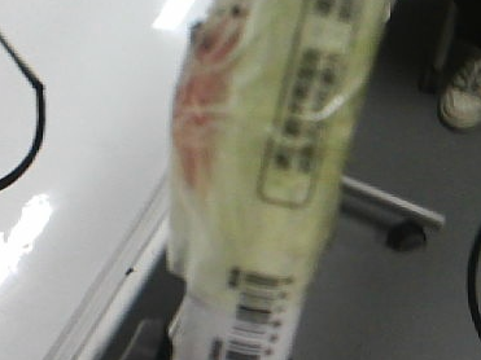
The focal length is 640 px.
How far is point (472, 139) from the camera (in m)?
1.461
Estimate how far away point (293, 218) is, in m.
0.071
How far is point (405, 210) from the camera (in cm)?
133.6
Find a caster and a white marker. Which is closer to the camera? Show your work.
Caster: at (402, 238), depth: about 131.3 cm
White marker: at (231, 352), depth: about 7.5 cm
Compare the depths: 7.5 < 131.3
Closer to the camera: white marker
